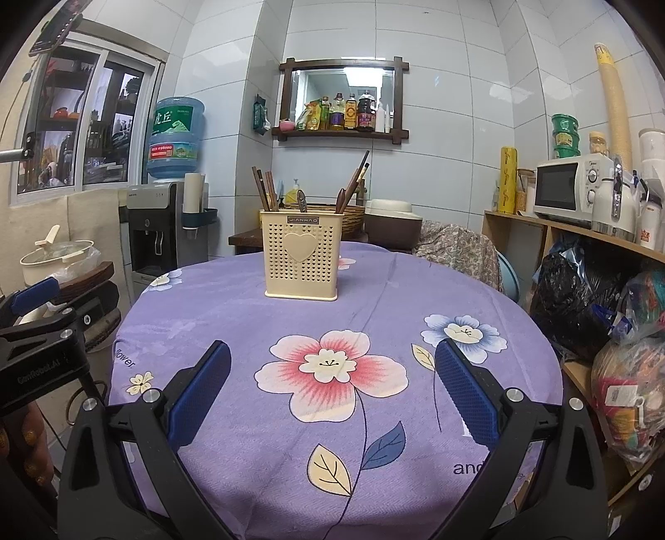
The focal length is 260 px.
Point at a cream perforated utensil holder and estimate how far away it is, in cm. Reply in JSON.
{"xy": [301, 244], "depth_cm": 42.7}
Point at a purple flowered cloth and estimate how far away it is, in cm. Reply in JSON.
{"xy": [333, 432], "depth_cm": 18.6}
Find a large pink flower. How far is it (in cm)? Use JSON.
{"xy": [324, 372], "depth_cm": 26.6}
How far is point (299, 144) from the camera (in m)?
1.366
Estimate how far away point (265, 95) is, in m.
1.160
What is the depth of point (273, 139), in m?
1.376
